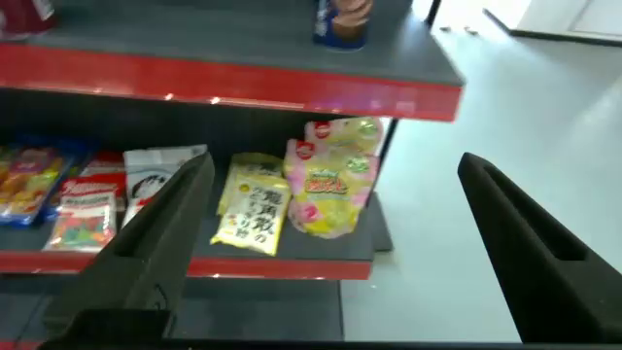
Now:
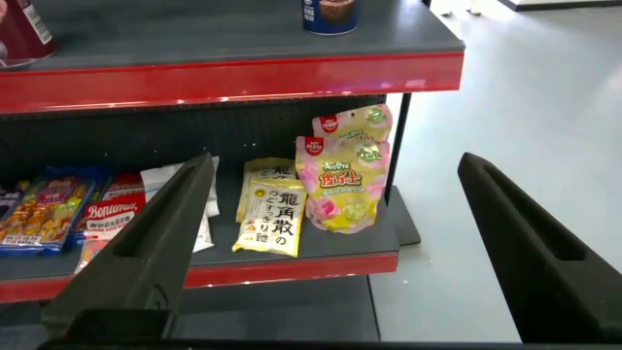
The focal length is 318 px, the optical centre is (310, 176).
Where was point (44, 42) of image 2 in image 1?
[45, 17]
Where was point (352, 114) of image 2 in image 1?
[345, 123]
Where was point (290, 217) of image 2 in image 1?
[271, 215]
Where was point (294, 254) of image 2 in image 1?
[272, 253]
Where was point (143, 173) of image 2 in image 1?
[127, 154]
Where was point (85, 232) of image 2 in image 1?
[58, 208]
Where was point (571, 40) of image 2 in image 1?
[558, 71]
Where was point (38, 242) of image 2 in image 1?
[6, 213]
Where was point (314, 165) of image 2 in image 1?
[302, 169]
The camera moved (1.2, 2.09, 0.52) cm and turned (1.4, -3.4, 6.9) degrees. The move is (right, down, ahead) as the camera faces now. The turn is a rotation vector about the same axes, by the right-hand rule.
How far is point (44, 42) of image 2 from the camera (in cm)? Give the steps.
Match in image 1: (45, 17)
Lens distortion: small
With the camera's turn undone = (45, 17) rotated by (-1.4, 3.4, -6.9) degrees = (63, 64)
Shift in y = 64 − 42 = 22 px
Pixels from centre = 64 − 176 = -112 px
Depth = (focal length × move down − pixels from centre × move ahead) / shift = (318 × 2.09 − (-112) × 0.52) / 22 = (664.62 − (-58.24)) / 22 = 722.86 / 22 = 32.9 cm
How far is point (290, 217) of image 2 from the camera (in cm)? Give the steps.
Match in image 1: (271, 215)
Lens distortion: small
With the camera's turn undone = (271, 215) rotated by (-1.4, 3.4, -6.9) degrees = (295, 226)
Shift in y = 226 − 217 = 9 px, too small to triangulate
Depth ≈ 67.2 cm
